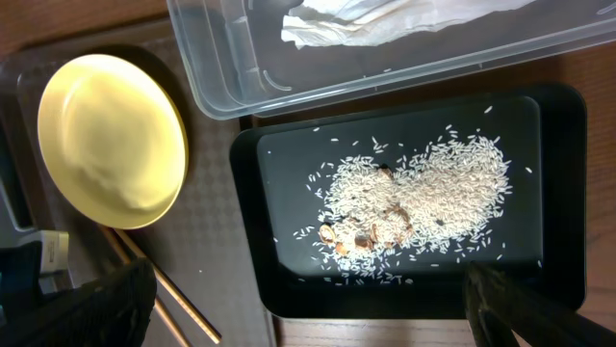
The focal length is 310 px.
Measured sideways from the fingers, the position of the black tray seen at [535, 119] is 18.7 centimeters right.
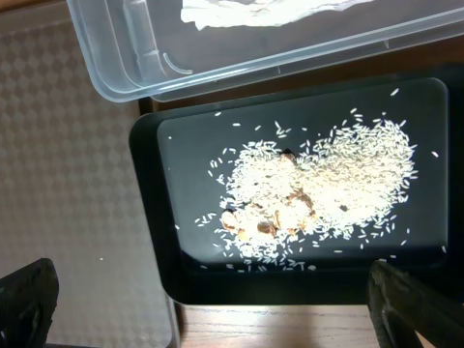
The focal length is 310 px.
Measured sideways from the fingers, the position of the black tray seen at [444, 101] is 18.6 centimeters right.
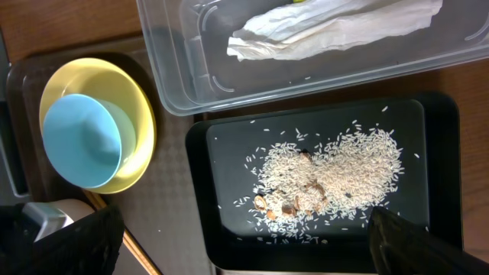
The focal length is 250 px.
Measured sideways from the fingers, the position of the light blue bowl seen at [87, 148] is 22.9 centimeters left.
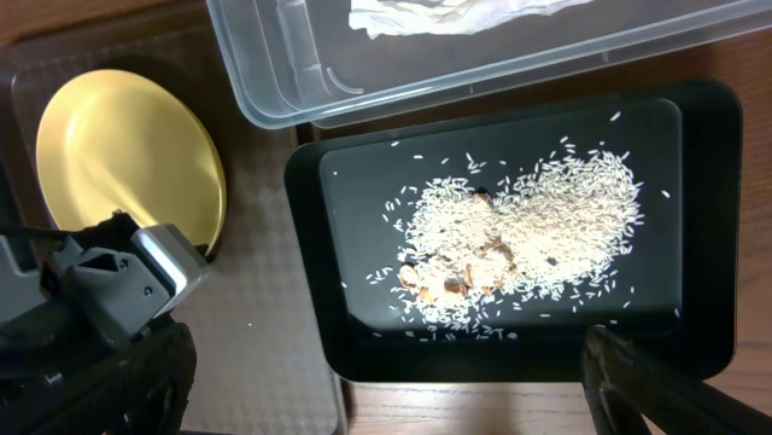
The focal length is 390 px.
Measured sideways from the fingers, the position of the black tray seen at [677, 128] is 18.6 centimeters right.
